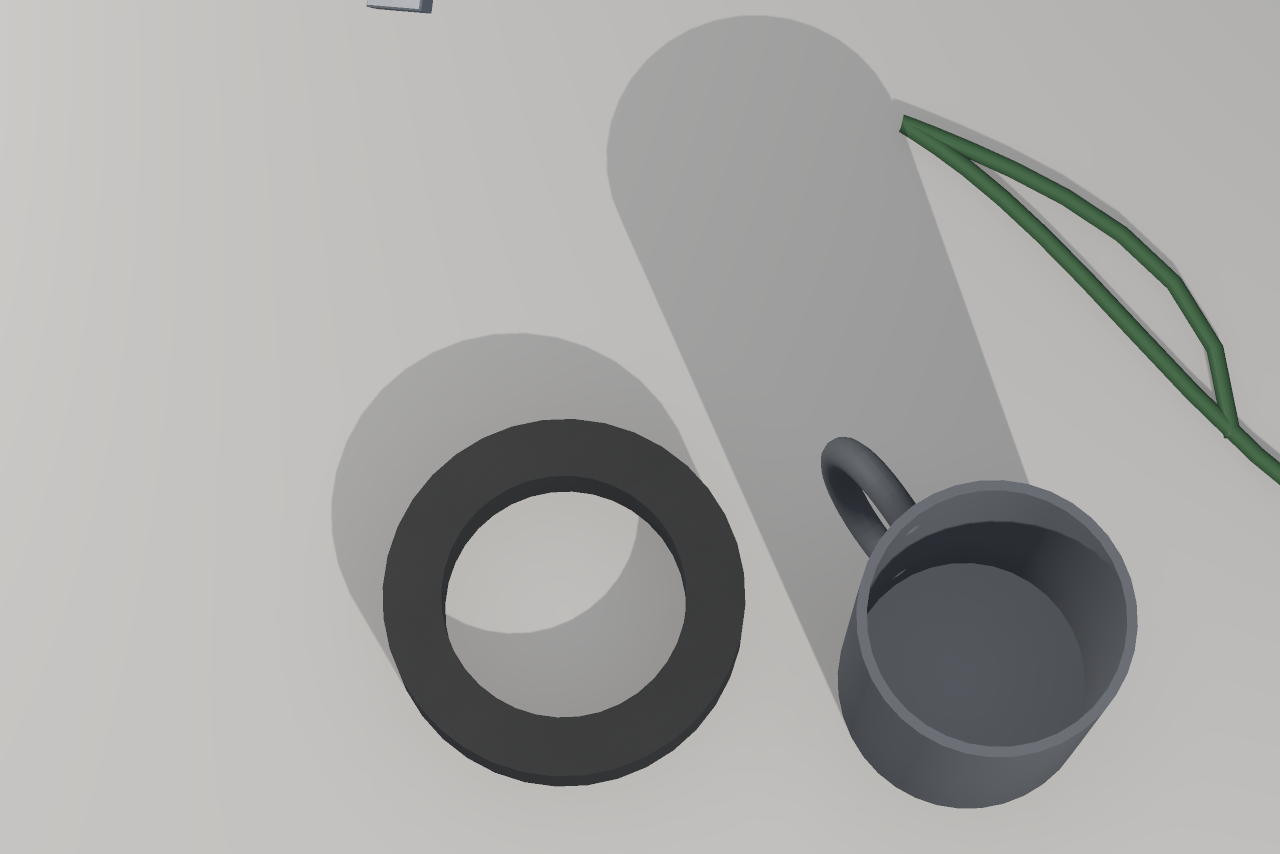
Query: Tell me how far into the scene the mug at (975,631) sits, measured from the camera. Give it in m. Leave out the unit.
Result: 1.21
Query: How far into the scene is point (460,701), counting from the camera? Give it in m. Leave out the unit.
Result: 1.18
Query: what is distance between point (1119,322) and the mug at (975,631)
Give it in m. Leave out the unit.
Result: 0.11
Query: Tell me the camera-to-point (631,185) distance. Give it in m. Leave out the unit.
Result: 1.25
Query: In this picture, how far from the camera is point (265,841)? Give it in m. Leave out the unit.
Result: 1.20
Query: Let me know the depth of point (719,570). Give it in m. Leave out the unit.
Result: 1.19
